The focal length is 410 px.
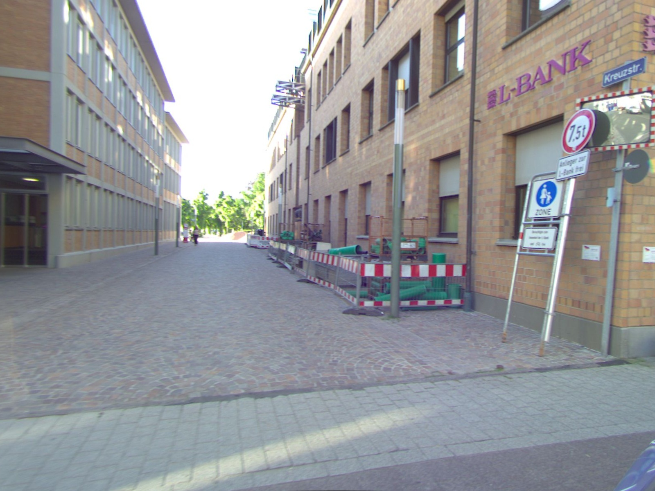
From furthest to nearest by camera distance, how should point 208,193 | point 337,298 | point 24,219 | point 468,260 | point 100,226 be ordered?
point 208,193
point 100,226
point 24,219
point 337,298
point 468,260

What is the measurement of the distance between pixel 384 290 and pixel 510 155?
3.83 m

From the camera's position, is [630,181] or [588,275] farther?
[588,275]

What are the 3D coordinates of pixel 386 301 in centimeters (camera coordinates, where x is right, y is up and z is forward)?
(122, -111, 832)

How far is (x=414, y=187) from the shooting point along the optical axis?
11709mm

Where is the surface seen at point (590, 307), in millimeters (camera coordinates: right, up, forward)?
(4220, -953, 6403)

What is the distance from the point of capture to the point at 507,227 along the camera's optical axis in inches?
314

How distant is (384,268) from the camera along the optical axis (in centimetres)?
826

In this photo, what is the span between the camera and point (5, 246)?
1699 cm

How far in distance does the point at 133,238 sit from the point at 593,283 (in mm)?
26884

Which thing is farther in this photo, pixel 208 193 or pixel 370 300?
pixel 208 193

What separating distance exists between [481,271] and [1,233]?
16.2 m

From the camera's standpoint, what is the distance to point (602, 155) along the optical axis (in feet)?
18.9

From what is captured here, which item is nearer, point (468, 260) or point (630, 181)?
point (630, 181)

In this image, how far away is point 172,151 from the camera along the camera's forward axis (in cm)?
4895

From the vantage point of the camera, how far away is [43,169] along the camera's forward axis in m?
14.9

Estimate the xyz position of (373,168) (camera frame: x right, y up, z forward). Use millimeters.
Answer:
(1724, 2767, 15120)

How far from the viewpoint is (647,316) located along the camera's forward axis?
5.52 meters

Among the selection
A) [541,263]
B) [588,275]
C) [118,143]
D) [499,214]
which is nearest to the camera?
[588,275]

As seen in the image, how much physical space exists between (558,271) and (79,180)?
1841cm

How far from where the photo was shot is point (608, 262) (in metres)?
5.69

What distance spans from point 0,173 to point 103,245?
5.83 m

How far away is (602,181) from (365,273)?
168 inches
